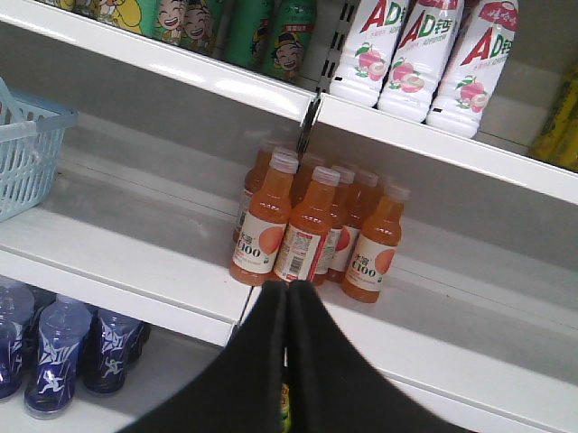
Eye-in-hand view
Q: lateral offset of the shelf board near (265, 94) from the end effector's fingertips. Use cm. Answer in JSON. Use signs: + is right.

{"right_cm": -1.9}

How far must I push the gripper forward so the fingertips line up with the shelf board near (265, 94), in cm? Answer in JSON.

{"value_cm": 38.6}

